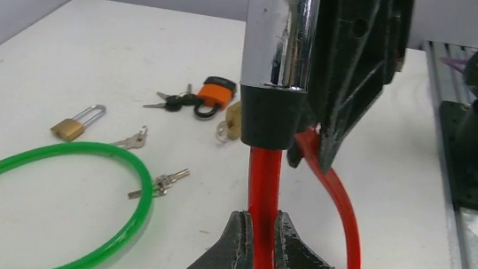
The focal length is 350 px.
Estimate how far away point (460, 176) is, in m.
0.41
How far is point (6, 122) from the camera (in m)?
0.45
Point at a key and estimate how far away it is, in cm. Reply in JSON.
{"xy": [163, 182], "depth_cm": 38.6}
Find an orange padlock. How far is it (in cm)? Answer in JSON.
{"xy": [216, 93], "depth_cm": 47.4}
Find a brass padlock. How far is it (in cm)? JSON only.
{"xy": [68, 129], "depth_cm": 42.8}
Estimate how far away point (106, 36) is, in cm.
60.6
